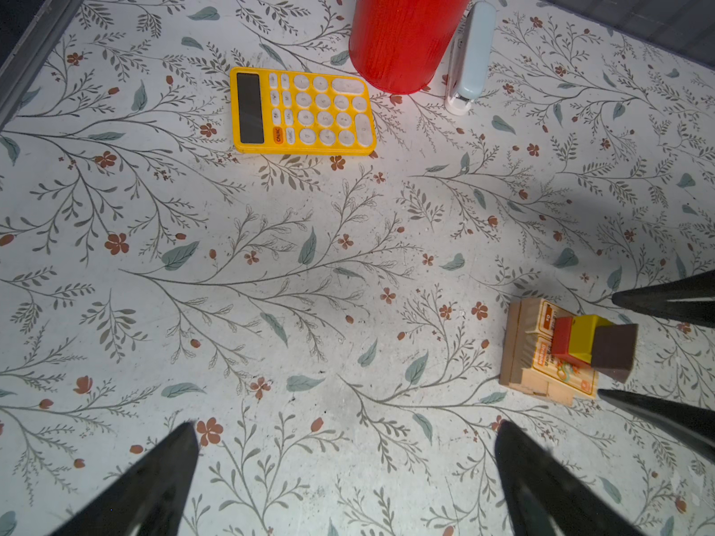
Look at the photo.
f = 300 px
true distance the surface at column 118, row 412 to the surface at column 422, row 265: 10.8 inches
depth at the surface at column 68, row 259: 9.2 inches
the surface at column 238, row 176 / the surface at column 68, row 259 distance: 5.9 inches
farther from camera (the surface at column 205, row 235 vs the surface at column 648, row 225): The surface at column 648, row 225
